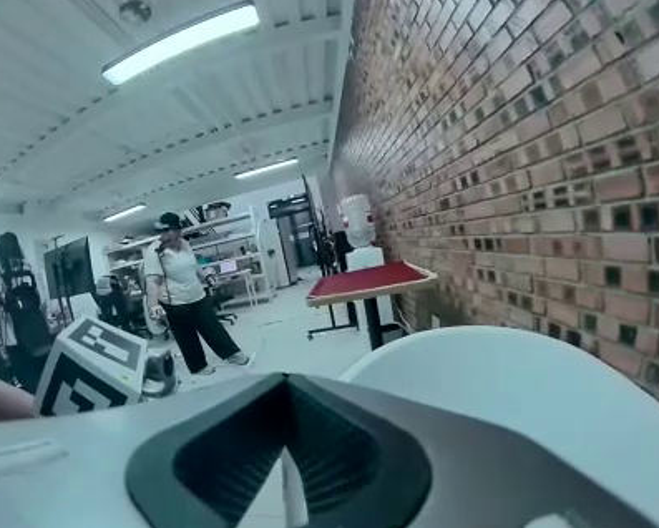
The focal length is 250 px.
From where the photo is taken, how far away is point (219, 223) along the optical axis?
441.7 cm

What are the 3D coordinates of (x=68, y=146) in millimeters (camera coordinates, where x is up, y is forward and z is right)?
(1486, 1951, -3214)

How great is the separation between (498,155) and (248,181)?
14.479 ft

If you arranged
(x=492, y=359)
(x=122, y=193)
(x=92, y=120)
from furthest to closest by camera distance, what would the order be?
(x=122, y=193) → (x=92, y=120) → (x=492, y=359)

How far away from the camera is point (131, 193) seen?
3.99 m

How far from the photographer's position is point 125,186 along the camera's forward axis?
3641mm

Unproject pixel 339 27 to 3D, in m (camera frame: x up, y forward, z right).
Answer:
(1.981, 1.650, 0.162)

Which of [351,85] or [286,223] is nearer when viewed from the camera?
[351,85]

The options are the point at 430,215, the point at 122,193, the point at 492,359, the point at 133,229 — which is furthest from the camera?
the point at 133,229

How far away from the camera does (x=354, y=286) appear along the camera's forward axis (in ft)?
4.07

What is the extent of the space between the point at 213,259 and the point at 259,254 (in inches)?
38.00

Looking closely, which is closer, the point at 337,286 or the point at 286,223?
the point at 337,286

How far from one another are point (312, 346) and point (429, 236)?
1.65 metres

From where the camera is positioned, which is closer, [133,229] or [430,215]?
[430,215]

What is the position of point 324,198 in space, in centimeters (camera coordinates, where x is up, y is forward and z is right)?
(120.7, 455.0, -7.6)

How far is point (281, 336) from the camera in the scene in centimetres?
287.6

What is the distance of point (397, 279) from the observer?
1.21m

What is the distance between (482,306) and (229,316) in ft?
12.52

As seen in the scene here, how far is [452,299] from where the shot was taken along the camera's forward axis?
1.23m

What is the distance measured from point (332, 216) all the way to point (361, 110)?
9.089 ft

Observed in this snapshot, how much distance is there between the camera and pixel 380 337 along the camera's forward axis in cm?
143.1

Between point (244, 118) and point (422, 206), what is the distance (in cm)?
295.3

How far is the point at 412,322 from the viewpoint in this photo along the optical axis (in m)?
1.96
